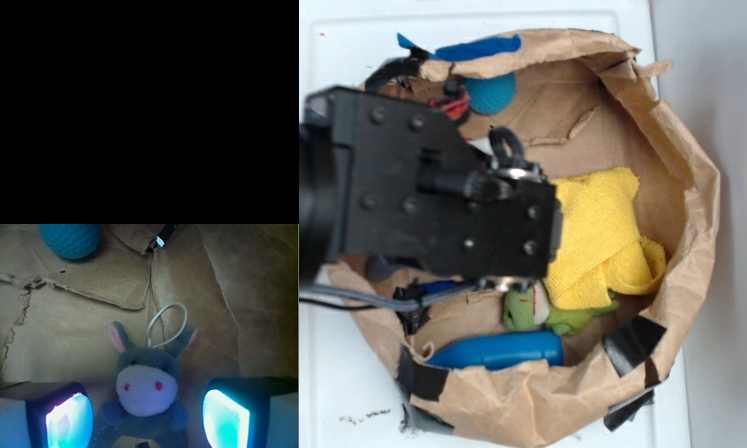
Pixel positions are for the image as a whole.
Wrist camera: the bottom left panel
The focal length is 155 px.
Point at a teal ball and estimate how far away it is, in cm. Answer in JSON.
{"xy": [69, 240], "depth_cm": 9.1}
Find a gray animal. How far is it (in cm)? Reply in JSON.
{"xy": [143, 387], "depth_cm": 7.1}
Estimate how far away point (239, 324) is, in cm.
7.3
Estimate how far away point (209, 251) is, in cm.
7.6
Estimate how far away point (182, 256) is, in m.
0.10
